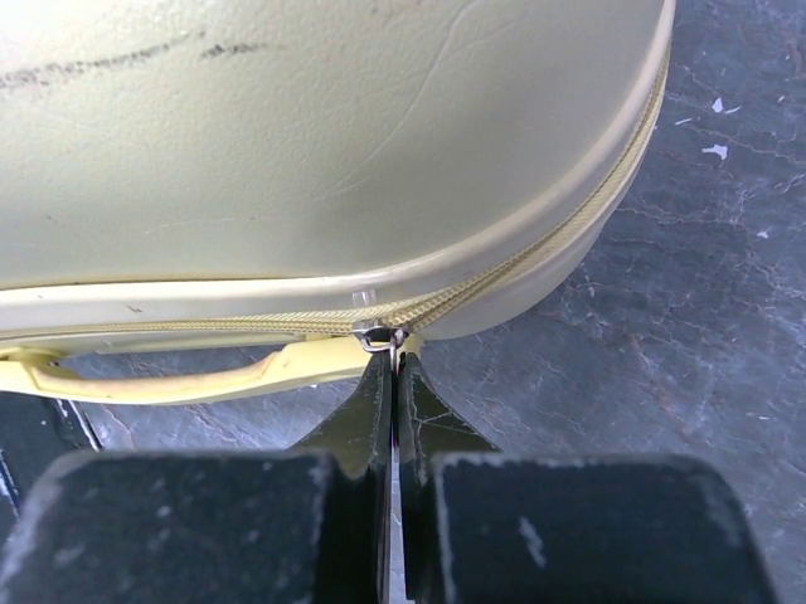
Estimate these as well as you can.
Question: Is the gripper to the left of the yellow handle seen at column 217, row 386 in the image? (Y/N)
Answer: N

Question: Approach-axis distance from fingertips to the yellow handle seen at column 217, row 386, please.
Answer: 0.8 centimetres

